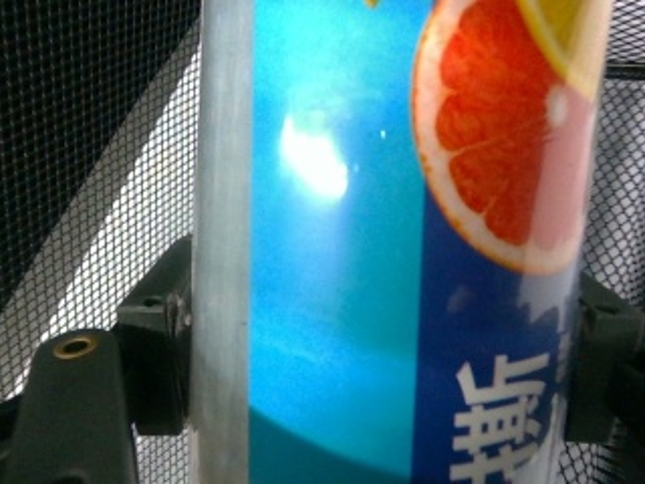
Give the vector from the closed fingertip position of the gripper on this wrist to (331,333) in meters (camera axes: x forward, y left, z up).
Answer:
(-0.058, 0.005, -0.005)

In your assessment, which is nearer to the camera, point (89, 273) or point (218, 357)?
point (218, 357)

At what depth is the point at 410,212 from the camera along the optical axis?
0.170 ft

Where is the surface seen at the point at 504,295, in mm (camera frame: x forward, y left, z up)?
(56, -23, -7)

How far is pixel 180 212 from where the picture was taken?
0.779 ft

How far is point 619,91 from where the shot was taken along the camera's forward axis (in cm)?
17.2

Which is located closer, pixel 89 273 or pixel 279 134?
pixel 279 134

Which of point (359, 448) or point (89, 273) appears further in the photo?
point (89, 273)

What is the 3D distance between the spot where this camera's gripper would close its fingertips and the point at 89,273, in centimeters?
19.3

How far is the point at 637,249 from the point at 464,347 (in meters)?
0.13

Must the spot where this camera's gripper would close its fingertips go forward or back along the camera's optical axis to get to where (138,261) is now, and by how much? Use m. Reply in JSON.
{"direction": "forward", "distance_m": 0.125}

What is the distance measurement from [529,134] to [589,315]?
0.04m

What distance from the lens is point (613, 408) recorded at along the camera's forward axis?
7.3cm

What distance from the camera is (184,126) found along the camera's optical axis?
0.842 ft

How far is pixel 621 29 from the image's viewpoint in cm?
16.3

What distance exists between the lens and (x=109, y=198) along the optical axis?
255 millimetres

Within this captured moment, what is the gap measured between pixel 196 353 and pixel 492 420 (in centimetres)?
4.3

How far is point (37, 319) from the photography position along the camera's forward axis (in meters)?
0.24

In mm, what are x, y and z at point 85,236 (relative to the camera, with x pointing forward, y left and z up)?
(252, 138, 3)

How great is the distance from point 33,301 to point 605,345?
0.882ft

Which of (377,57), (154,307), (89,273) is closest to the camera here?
(377,57)

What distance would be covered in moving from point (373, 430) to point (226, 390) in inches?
0.83

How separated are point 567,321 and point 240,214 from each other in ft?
0.16

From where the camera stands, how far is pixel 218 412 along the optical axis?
0.06 meters

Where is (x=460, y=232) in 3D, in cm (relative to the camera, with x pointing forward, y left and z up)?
(5.3, -1.6, 0.1)

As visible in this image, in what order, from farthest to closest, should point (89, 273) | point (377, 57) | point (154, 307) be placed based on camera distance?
point (89, 273) > point (154, 307) > point (377, 57)

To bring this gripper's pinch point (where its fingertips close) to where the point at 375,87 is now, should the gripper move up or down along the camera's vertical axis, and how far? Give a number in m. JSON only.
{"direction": "up", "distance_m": 0.024}
